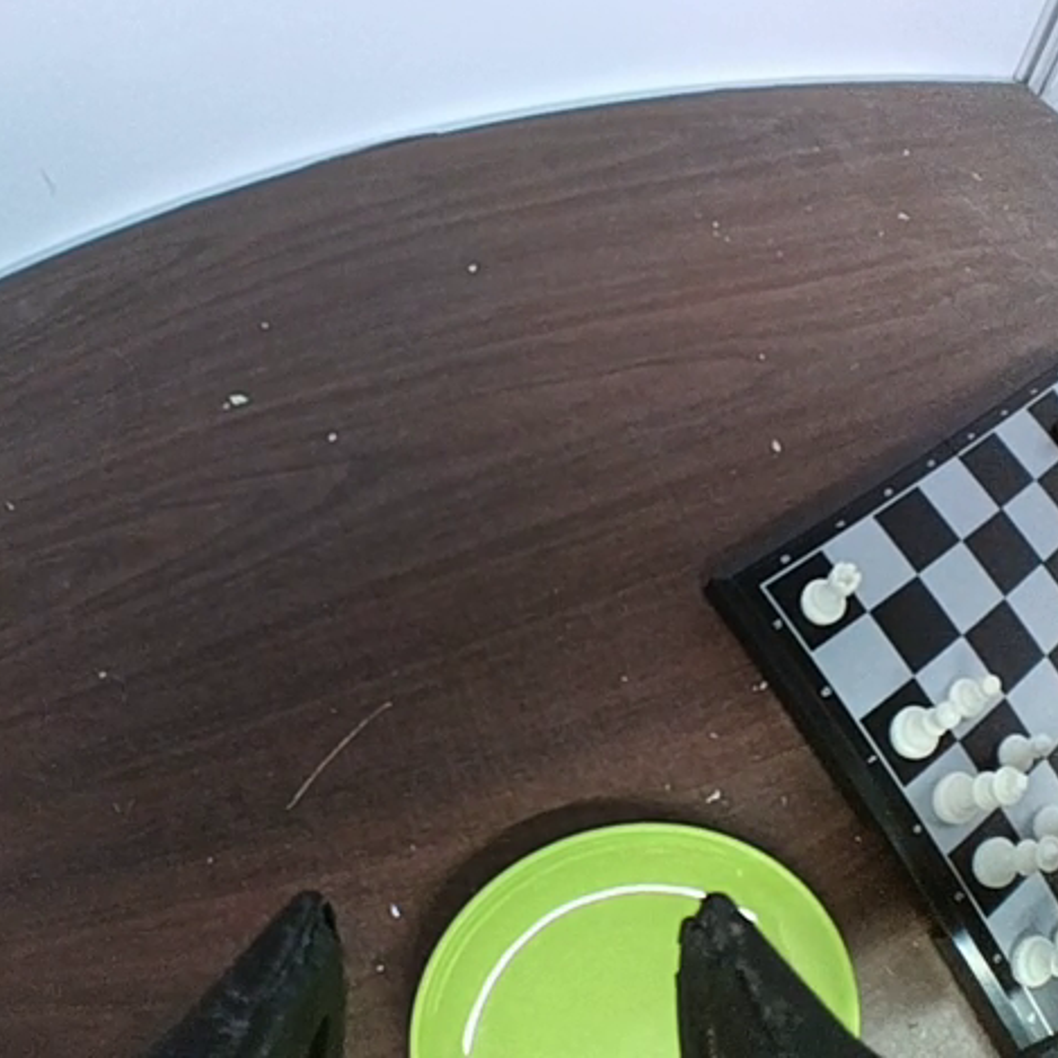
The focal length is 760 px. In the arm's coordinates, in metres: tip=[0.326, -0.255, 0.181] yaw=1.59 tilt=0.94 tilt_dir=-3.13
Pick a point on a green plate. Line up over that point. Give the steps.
Green plate: pixel (556, 966)
Going straight down, the gripper lands at: (508, 929)
Offset right in the picture ≈ 0.016 m
Offset up in the picture ≈ -0.013 m
Picture right, in the arm's axes = (cos(yaw), sin(yaw)) = (cos(1.59), sin(1.59)) = (-0.019, 1.000)
Picture up, in the arm's axes = (-sin(yaw), cos(yaw)) = (-1.000, -0.019)
Move = offset right · picture right + offset up · picture up = 0.016 · (-0.019, 1.000) + (-0.013) · (-1.000, -0.019) = (0.013, 0.016) m
Target = tip + move = (0.326, -0.255) + (0.013, 0.016) = (0.339, -0.239) m
Distance to move = √(0.013² + 0.016²) = 0.021 m
Lined up to begin with (within 0.02 m)? 0.021 ≥ 0.02, so no
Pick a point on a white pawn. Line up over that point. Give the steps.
White pawn: pixel (826, 596)
Going straight down, the gripper lands at: (508, 929)
Offset right in the picture ≈ 0.121 m
Offset up in the picture ≈ 0.115 m
Picture right, in the arm's axes = (cos(yaw), sin(yaw)) = (cos(1.59), sin(1.59)) = (-0.019, 1.000)
Picture up, in the arm's axes = (-sin(yaw), cos(yaw)) = (-1.000, -0.019)
Move = offset right · picture right + offset up · picture up = 0.121 · (-0.019, 1.000) + 0.115 · (-1.000, -0.019) = (-0.117, 0.119) m
Target = tip + move = (0.326, -0.255) + (-0.117, 0.119) = (0.209, -0.136) m
Distance to move = √((-0.117)² + 0.119²) = 0.167 m
Lined up to begin with (within 0.02 m)? 0.167 ≥ 0.02, so no
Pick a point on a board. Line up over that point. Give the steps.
Board: pixel (1002, 562)
Going straight down, the gripper lands at: (508, 929)
Offset right in the picture ≈ 0.216 m
Offset up in the picture ≈ 0.131 m
Picture right, in the arm's axes = (cos(yaw), sin(yaw)) = (cos(1.59), sin(1.59)) = (-0.019, 1.000)
Picture up, in the arm's axes = (-sin(yaw), cos(yaw)) = (-1.000, -0.019)
Move = offset right · picture right + offset up · picture up = 0.216 · (-0.019, 1.000) + 0.131 · (-1.000, -0.019) = (-0.135, 0.214) m
Target = tip + move = (0.326, -0.255) + (-0.135, 0.214) = (0.191, -0.041) m
Distance to move = √((-0.135)² + 0.214²) = 0.253 m
Lined up to begin with (within 0.02 m)? 0.253 ≥ 0.02, so no
